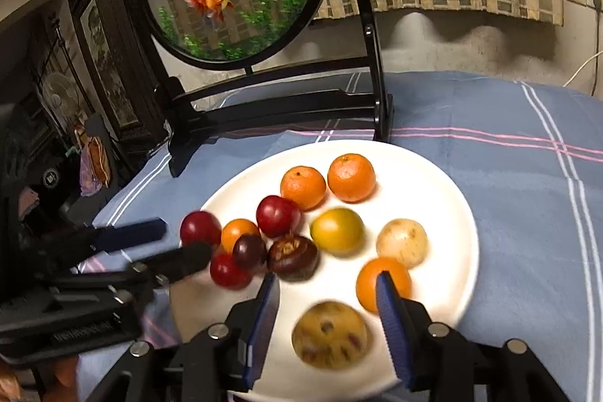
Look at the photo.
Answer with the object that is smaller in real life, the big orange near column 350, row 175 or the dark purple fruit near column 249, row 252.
dark purple fruit
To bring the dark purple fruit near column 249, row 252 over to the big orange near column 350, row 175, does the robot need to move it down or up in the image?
up
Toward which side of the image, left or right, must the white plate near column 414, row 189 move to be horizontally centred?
left
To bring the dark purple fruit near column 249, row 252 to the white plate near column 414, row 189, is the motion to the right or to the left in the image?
right
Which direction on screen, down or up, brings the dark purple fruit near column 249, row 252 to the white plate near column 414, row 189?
up
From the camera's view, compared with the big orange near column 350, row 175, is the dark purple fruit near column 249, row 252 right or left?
left
